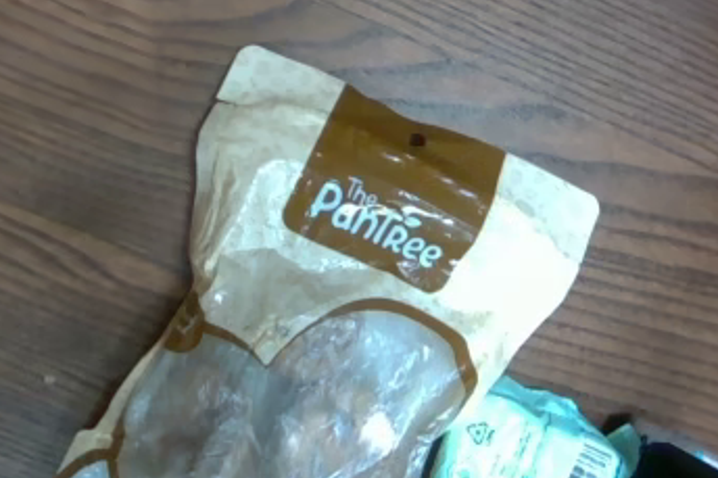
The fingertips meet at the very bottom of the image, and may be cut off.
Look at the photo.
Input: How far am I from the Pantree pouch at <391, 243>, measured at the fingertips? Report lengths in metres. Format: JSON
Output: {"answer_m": 0.164}
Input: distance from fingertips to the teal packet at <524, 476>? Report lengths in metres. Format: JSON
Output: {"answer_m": 0.209}
